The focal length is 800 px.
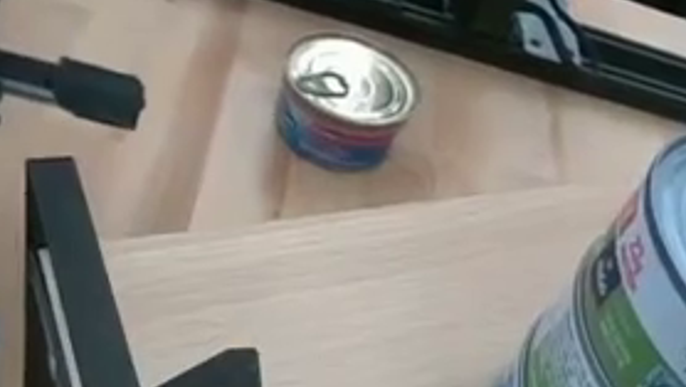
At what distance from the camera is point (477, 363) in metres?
0.232

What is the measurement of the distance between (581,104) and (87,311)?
51.8 centimetres

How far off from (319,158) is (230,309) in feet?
0.884

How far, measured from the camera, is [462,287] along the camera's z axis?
0.828ft

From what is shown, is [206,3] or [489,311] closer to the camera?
[489,311]

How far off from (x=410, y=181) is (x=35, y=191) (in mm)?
330

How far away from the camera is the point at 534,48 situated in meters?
0.618

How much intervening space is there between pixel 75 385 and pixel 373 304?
0.094 metres

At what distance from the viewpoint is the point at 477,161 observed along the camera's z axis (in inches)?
21.17

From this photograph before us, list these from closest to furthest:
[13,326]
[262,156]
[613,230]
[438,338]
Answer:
[613,230]
[438,338]
[13,326]
[262,156]

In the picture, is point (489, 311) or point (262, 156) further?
point (262, 156)

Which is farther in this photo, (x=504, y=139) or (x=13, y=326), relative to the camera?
(x=504, y=139)

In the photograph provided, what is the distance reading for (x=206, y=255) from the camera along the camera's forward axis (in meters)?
0.235

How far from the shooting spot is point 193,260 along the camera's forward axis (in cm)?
23.2

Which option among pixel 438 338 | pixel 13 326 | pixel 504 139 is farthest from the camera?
pixel 504 139

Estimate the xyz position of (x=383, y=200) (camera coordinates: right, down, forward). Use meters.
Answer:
(0.026, 0.005, 0.486)

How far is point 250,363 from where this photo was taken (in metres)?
0.102

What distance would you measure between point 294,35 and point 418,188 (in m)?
0.153

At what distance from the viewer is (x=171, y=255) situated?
231 millimetres

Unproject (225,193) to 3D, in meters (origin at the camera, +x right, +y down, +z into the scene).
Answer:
(-0.064, 0.001, 0.457)

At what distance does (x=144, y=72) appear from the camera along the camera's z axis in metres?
0.508

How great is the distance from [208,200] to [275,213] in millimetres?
37

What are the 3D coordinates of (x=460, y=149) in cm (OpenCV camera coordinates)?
(8.1, -3.0, 54.1)
